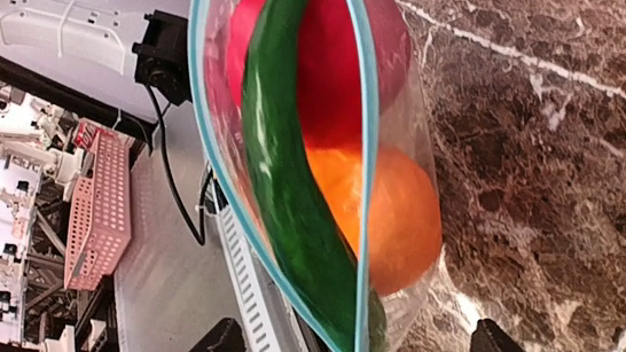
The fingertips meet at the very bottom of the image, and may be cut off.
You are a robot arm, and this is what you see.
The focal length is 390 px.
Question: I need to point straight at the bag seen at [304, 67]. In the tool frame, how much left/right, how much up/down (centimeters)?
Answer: The in-plane displacement from the gripper axis to the bag seen at [304, 67] amounts to 1.6 centimeters left and 5.9 centimeters up.

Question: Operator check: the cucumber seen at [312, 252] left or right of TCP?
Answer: I'd say left.

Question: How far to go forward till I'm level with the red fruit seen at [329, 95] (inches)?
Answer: About 1.8 inches along the axis.

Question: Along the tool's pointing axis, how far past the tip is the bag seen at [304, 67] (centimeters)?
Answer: Close to 4.8 centimeters.

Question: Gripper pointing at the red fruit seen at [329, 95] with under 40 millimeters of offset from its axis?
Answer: No.

